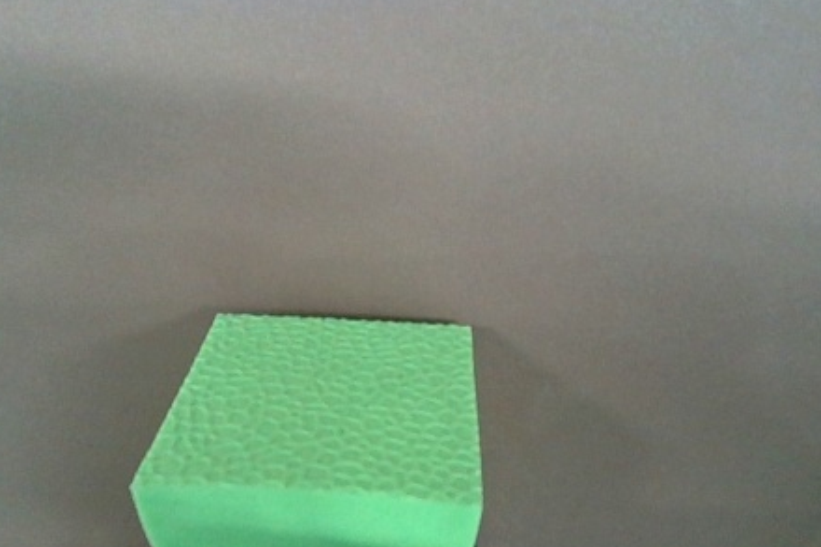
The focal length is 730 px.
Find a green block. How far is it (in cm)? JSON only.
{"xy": [310, 475], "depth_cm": 11.6}
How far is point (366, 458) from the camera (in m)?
0.12
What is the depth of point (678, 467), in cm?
18.0
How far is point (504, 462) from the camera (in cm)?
18.3
